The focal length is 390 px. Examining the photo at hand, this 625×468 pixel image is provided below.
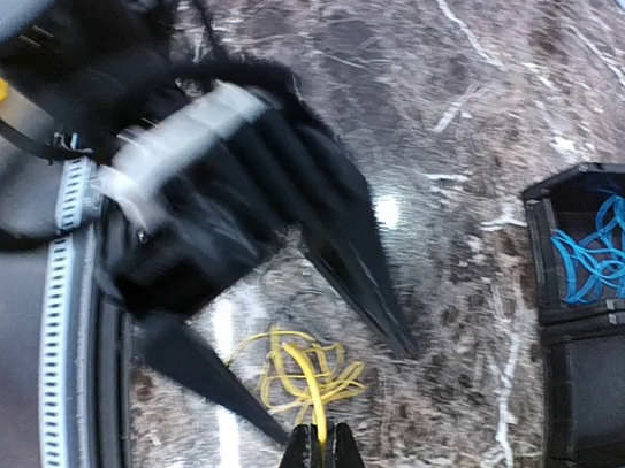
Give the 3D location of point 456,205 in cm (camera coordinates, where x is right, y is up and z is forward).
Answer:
(13.3, 2.7, 34.7)

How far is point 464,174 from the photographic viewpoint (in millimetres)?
357

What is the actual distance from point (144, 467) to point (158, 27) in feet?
1.163

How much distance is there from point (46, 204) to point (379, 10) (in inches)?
19.70

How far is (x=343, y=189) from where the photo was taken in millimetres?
147

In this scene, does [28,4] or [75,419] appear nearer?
[28,4]

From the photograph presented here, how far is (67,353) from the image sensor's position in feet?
1.142

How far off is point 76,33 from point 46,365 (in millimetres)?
382

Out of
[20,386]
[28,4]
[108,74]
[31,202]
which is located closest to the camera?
[28,4]

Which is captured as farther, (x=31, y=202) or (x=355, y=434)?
(x=31, y=202)

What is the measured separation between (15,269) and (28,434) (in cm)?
20.2

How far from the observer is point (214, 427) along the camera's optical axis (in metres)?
0.307

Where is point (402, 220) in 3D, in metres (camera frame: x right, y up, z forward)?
(0.081, 0.013, 0.350)

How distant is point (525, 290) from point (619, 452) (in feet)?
0.559

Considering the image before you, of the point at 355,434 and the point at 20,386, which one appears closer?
the point at 355,434

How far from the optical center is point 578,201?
0.301m

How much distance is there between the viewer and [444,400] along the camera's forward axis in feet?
0.944

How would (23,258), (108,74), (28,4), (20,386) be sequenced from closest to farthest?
(28,4) → (108,74) → (20,386) → (23,258)

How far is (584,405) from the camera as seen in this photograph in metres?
0.260

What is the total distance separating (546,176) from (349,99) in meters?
0.222

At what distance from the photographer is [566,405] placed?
23.2 centimetres

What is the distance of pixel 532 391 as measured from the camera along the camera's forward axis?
0.277 meters

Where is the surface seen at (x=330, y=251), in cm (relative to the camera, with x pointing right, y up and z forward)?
(0.8, -0.7, 16.8)
